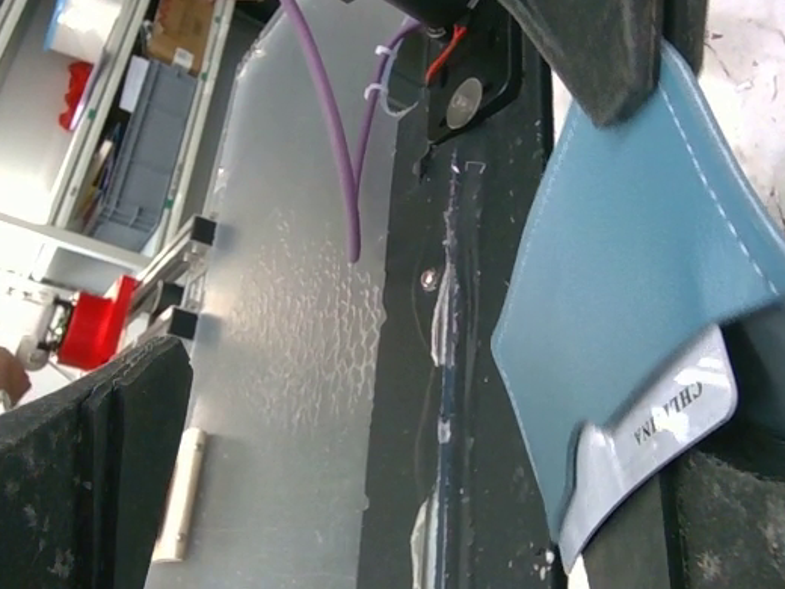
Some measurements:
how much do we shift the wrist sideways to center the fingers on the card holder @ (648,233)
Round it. Right by 4 cm.
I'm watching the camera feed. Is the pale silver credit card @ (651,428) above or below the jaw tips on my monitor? Below.
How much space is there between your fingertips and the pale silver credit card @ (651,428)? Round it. About 7 cm.
